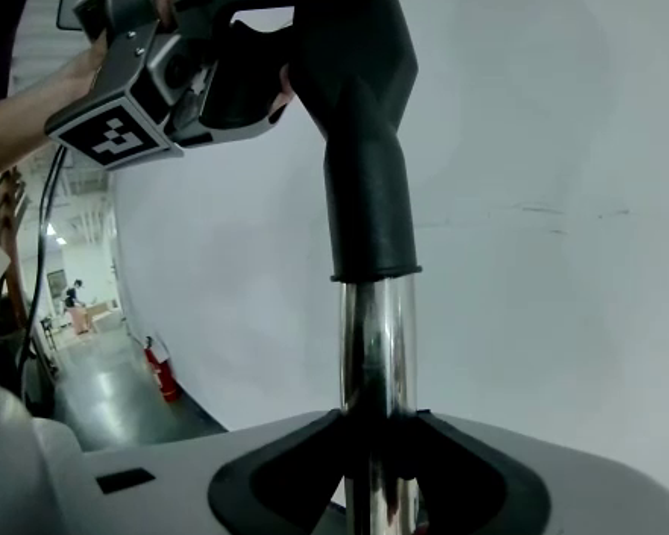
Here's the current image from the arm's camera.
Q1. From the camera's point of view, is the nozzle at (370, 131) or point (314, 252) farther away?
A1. I'd go with point (314, 252).

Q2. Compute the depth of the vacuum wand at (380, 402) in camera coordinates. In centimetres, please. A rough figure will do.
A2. 9 cm from the camera.

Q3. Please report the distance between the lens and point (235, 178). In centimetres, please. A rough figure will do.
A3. Maybe 52 cm.

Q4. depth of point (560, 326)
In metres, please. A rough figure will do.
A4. About 0.19 m.

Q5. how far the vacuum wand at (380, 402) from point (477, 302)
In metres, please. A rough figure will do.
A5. Close to 0.23 m.

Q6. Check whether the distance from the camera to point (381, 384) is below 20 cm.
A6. Yep.

